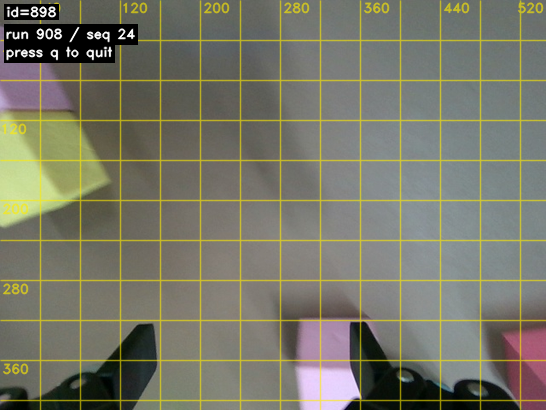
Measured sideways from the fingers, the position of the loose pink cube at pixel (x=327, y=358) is 5.1 cm to the right.
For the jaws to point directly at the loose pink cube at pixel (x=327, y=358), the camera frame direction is down.
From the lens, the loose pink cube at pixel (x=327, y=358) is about 24.7 cm away.
